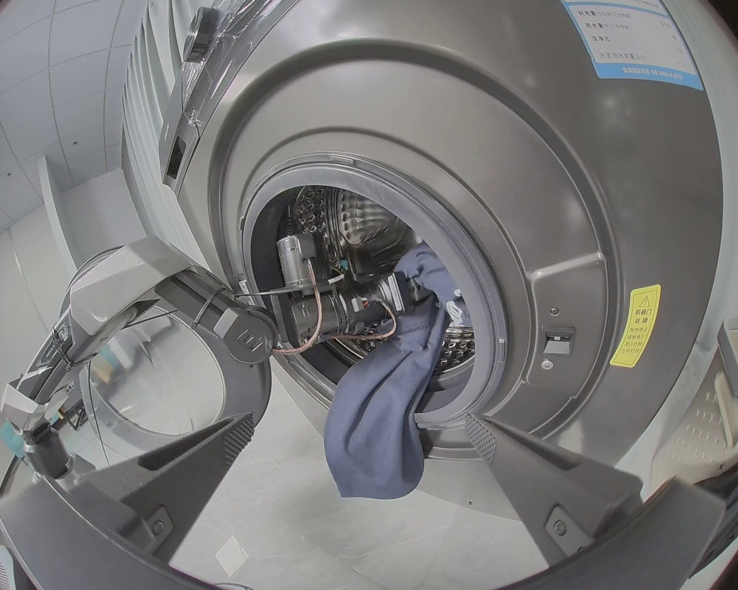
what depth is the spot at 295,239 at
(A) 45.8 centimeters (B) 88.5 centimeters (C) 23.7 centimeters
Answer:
(C) 23.7 centimeters
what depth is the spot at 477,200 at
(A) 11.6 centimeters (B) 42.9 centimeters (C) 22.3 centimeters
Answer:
(A) 11.6 centimeters
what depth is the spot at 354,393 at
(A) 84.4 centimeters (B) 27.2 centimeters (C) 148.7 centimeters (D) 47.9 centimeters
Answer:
(B) 27.2 centimeters
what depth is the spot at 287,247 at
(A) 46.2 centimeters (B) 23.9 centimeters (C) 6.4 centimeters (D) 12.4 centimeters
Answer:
(B) 23.9 centimeters
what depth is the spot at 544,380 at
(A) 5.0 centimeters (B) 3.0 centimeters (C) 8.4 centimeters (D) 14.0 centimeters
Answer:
(D) 14.0 centimeters
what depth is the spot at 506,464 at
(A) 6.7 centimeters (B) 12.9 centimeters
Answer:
(A) 6.7 centimeters
